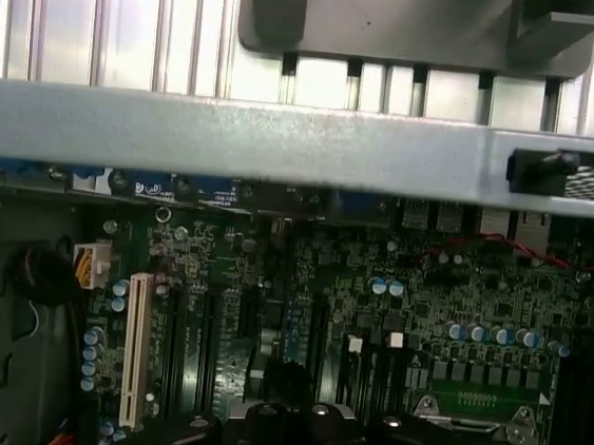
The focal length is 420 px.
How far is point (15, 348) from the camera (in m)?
0.191
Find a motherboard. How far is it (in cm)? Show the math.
Location: (412, 312)
Edges: (88, 316), (580, 336)
Apparent size = √((580 - 88)² + (336 - 316)²) = 492 px
Actual size ≈ 28.2 cm
Depth = focal length × actual size / apparent size = 420 × 28.2 / 492 = 24.1 cm
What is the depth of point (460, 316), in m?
0.235
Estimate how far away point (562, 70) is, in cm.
24.2
